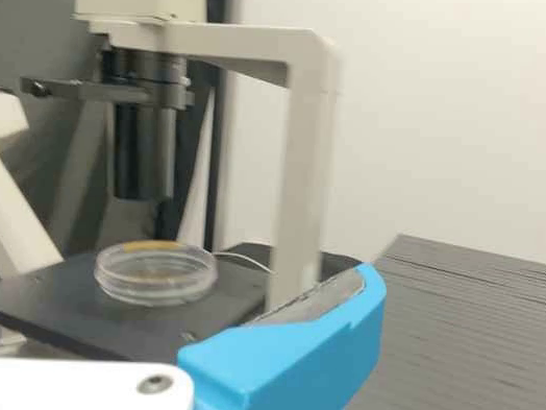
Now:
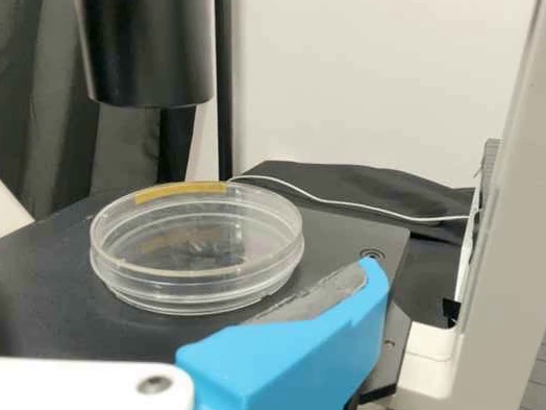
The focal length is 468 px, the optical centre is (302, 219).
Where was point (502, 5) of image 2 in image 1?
[420, 138]
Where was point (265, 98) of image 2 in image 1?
[243, 193]
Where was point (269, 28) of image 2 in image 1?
[250, 142]
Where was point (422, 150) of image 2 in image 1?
[364, 242]
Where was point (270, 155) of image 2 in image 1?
[244, 239]
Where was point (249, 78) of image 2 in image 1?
[232, 178]
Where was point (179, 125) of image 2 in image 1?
[173, 211]
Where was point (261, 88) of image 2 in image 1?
[240, 185]
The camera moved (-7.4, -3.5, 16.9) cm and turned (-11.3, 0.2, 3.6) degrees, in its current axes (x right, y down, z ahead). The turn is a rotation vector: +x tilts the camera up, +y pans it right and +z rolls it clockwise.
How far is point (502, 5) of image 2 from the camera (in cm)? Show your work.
In image 1: (420, 138)
Lens distortion: small
With the camera's turn undone = (420, 138) rotated by (11.3, -0.2, -3.6) degrees = (416, 31)
Disparity in x = 416 - 502 = -86 px
Pixels from centre = 416 - 302 = 114 px
Depth = (focal length * move right - pixels from centre * move ahead) / disparity = (468 * (-7.4) - 114 * 16.9) / (-86) = (-3463.2 - 1926.6) / (-86) = -5389.8 / (-86) = 62.7 cm
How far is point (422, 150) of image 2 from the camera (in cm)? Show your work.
In image 1: (364, 242)
Lens distortion: small
With the camera's turn undone = (364, 242) rotated by (11.3, -0.2, -3.6) degrees = (361, 145)
Disparity in x = 361 - 422 = -61 px
Pixels from centre = 361 - 302 = 59 px
Depth = (focal length * move right - pixels from centre * move ahead) / disparity = (468 * (-7.4) - 59 * 16.9) / (-61) = (-3463.2 - 997.1) / (-61) = -4460.3 / (-61) = 73.1 cm
